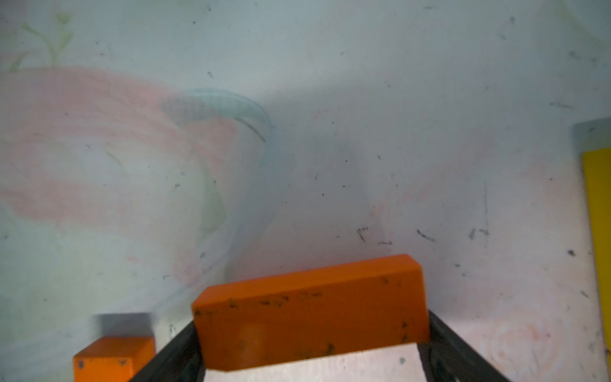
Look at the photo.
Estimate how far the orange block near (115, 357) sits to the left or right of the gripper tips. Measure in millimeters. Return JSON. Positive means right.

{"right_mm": -89}

